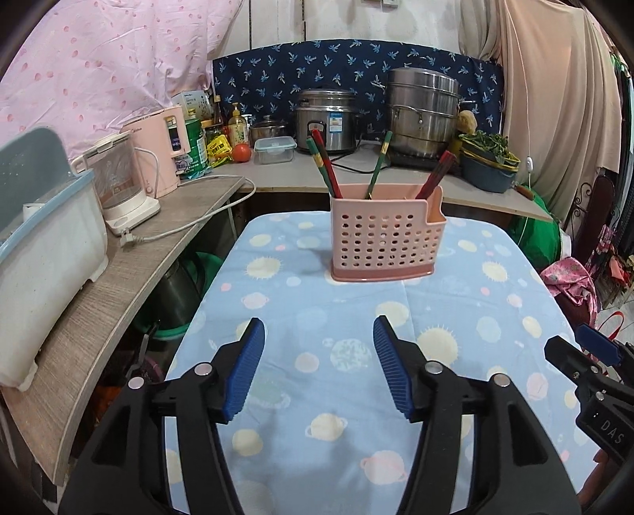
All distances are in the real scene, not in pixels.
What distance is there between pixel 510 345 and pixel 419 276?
0.661ft

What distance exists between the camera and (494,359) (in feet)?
0.833

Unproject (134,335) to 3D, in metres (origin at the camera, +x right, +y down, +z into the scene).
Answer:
(-0.479, 0.207, 0.481)

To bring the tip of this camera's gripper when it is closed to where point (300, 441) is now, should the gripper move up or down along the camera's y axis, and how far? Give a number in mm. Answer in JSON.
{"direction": "down", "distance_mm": 163}

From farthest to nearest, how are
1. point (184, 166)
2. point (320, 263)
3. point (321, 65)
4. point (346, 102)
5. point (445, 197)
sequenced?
point (321, 65)
point (346, 102)
point (184, 166)
point (445, 197)
point (320, 263)

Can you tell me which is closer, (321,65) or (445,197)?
(445,197)

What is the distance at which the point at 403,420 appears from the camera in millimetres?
216

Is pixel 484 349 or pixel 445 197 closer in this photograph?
pixel 484 349

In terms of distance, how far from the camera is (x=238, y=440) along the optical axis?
0.663ft

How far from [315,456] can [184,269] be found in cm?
56.6

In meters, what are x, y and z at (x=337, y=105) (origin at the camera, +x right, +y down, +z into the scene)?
(0.070, -0.548, 0.762)

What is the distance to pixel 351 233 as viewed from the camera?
35.1cm

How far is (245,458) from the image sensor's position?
18.5 centimetres

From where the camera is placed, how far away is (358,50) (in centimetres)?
78.6

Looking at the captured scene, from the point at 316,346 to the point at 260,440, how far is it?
0.474ft

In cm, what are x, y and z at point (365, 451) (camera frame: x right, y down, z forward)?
(5.1, 20.4, 19.3)

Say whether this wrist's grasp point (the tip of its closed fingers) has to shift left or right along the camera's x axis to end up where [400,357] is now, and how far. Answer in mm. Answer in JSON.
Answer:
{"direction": "right", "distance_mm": 31}

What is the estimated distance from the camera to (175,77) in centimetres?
68.7

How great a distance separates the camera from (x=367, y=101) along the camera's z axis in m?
0.959

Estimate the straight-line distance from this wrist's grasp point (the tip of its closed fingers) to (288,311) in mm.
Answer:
233

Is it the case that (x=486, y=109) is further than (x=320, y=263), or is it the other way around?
(x=486, y=109)

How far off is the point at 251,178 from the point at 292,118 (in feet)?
1.887

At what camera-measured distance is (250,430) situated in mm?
214

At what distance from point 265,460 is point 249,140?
1.131 m

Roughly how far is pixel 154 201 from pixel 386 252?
53.2 cm

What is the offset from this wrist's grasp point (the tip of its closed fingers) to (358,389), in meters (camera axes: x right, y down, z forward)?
(0.049, 0.121, 0.124)

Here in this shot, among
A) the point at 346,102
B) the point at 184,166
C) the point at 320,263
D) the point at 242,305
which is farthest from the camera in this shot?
the point at 346,102
